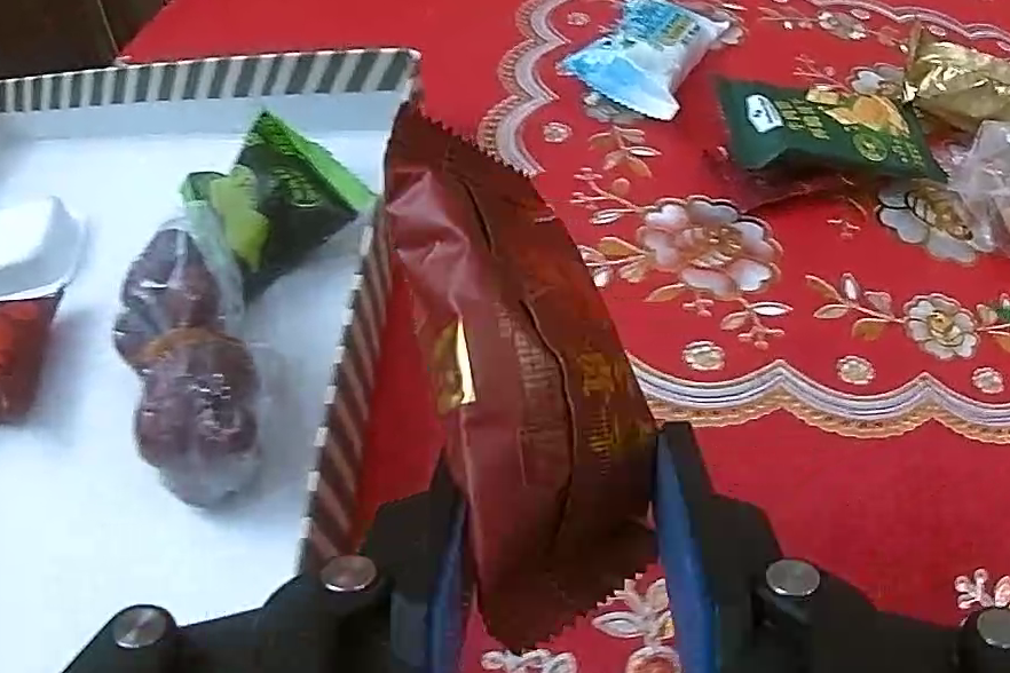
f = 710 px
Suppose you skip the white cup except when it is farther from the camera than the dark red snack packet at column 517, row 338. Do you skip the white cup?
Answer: No.
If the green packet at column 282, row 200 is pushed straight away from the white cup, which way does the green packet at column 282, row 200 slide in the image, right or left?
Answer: Right.
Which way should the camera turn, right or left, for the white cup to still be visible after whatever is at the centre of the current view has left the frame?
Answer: Left.
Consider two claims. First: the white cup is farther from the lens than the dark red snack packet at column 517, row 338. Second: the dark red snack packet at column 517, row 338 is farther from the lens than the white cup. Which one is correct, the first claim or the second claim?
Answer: The first claim.
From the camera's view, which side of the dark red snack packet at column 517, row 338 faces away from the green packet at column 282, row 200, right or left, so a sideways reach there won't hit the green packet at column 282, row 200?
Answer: Right.
